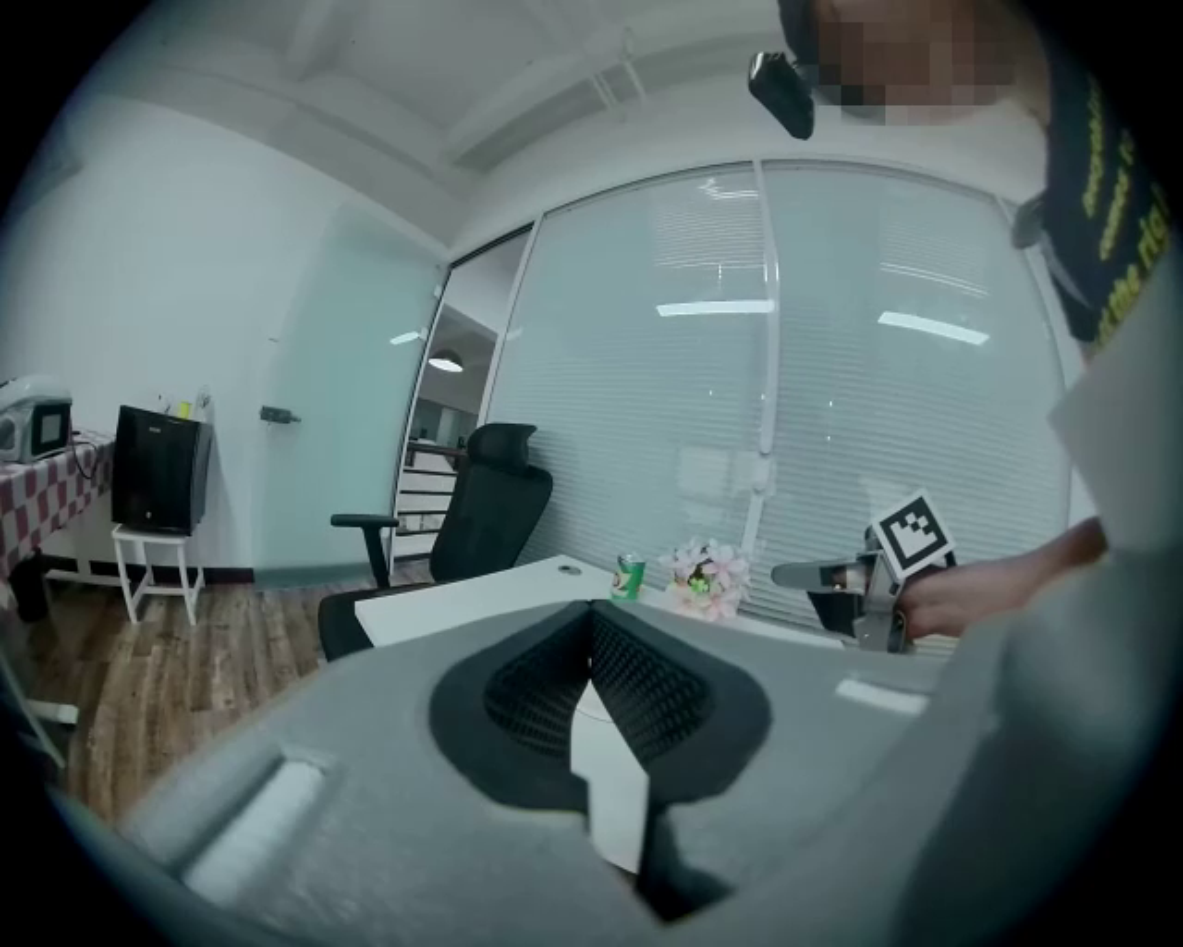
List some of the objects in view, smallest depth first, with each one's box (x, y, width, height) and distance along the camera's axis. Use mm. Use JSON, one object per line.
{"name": "pink flower bouquet", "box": [660, 538, 90, 83], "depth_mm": 448}
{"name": "green soda can", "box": [612, 553, 35, 48], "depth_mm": 590}
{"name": "black office chair", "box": [318, 424, 235, 236], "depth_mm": 926}

